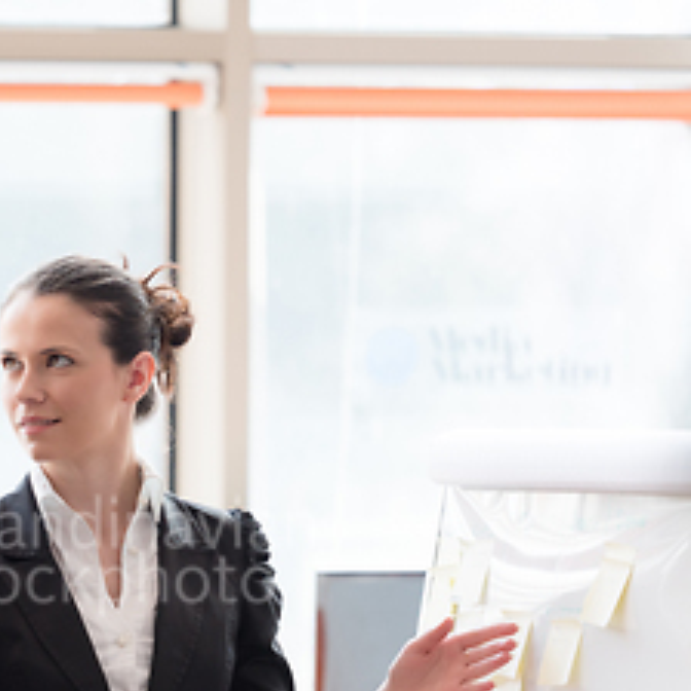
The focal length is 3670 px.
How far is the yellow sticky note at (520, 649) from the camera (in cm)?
423.4
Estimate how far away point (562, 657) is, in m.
4.187
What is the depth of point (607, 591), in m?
4.160
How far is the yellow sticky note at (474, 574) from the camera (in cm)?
433.9
